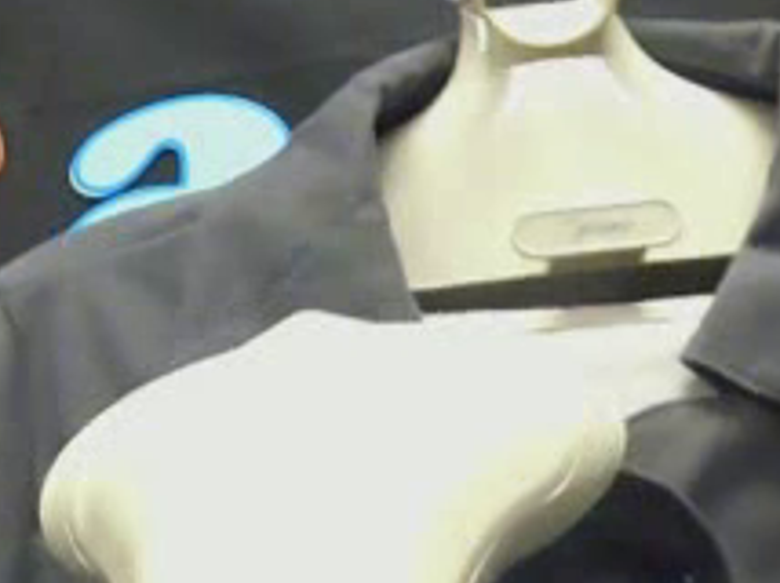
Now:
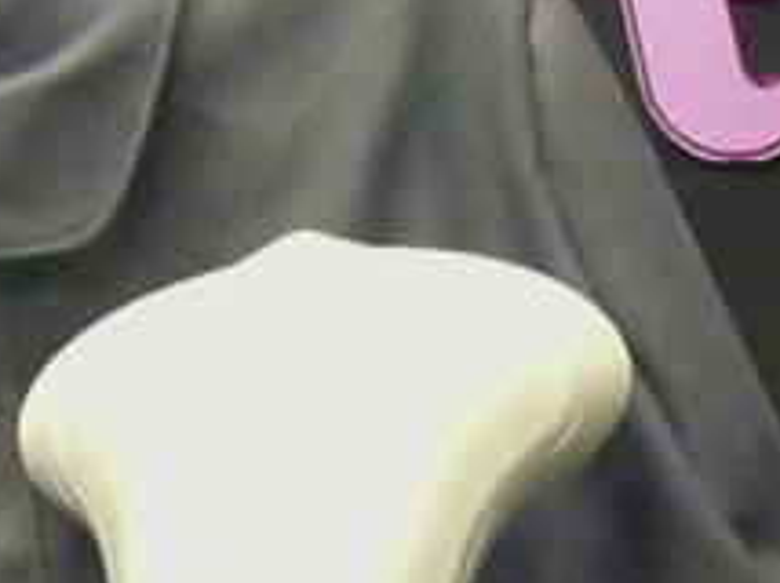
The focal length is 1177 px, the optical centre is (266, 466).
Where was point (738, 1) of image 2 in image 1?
out of view
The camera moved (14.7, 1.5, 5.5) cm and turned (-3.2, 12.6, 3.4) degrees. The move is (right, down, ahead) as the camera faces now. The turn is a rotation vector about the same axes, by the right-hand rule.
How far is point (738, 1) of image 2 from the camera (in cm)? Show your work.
In image 1: out of view, so can't triangulate
Depth ≈ 92.4 cm
